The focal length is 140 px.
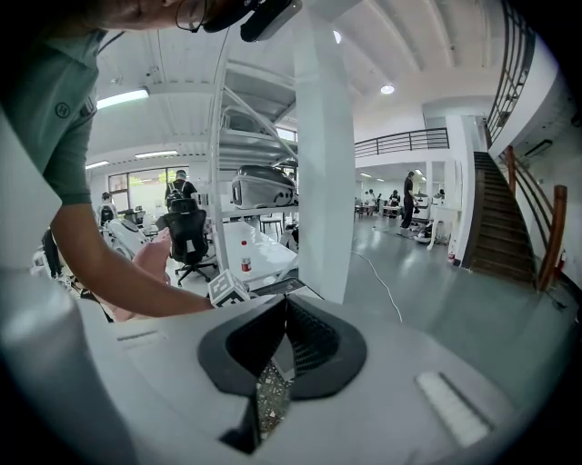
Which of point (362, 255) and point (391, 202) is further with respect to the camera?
point (391, 202)

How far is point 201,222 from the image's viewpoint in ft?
5.355

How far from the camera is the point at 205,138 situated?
115.66 inches

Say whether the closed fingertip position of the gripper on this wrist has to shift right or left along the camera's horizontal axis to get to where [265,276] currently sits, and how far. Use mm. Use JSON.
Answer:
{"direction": "left", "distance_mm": 154}

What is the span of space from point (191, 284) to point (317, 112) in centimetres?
235.3

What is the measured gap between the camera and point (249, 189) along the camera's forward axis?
734 mm

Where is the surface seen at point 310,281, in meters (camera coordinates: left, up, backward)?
(-0.125, -0.322, -0.798)

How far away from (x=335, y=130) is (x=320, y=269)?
72.6 centimetres

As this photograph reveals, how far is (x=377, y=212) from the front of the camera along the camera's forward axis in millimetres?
5124

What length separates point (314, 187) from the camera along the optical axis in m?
0.673

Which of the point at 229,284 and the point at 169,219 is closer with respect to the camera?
the point at 229,284

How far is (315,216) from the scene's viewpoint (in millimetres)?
699

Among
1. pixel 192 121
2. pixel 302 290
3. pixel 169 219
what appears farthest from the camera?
pixel 192 121

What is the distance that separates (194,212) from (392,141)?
670.3cm

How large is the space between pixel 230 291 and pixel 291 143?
87.8 centimetres

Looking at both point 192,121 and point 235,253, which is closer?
point 235,253

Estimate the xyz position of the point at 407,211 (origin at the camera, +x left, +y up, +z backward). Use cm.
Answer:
(-294.8, 44.9, -280.7)

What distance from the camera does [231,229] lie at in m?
2.088

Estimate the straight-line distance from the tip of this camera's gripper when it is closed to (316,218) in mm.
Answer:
611

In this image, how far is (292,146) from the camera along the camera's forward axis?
828 millimetres

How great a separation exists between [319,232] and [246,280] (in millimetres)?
525

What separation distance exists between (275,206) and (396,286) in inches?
51.60

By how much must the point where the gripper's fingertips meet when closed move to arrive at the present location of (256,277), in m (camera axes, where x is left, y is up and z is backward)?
(0.202, -0.255, -0.727)

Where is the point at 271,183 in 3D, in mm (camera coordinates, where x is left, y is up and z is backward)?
(109, 268, -787)

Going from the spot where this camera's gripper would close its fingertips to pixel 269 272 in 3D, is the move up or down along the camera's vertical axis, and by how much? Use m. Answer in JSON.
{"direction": "down", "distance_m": 0.238}

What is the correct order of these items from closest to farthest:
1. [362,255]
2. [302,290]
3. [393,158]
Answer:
[302,290] → [362,255] → [393,158]

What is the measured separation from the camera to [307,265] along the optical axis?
0.801 m
